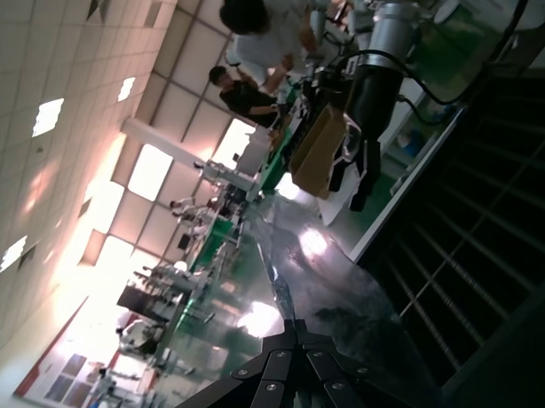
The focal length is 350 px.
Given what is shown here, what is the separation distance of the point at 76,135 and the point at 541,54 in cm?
598.2

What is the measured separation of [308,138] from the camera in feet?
4.824

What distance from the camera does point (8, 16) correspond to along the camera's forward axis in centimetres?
323.3

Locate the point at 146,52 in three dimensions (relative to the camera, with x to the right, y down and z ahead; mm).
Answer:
(-2378, -2847, 6470)

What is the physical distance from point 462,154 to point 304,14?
1455 millimetres

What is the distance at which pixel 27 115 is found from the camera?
4.183 m

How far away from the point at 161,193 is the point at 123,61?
285.0 centimetres

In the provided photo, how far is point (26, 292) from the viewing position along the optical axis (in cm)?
659.2

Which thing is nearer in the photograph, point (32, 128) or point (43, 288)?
point (32, 128)

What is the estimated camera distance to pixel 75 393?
6716mm

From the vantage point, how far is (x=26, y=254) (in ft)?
19.339

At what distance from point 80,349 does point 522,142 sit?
8348 mm

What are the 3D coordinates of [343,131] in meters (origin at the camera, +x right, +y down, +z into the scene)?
(0.260, -0.266, 1.282)

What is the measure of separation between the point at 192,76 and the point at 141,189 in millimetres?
2665

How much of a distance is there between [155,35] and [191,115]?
166.1cm

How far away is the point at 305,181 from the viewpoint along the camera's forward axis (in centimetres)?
136.8

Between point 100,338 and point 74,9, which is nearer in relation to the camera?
point 74,9

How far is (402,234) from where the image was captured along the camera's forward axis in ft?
1.961

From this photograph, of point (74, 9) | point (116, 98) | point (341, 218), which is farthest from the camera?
point (116, 98)

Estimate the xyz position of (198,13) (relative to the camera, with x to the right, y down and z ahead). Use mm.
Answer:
(-1448, -3722, 6721)

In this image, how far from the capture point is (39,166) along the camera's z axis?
497.3 centimetres

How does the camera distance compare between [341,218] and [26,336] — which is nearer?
[341,218]

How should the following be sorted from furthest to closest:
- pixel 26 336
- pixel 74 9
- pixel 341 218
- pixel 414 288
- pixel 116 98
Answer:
1. pixel 26 336
2. pixel 116 98
3. pixel 74 9
4. pixel 341 218
5. pixel 414 288
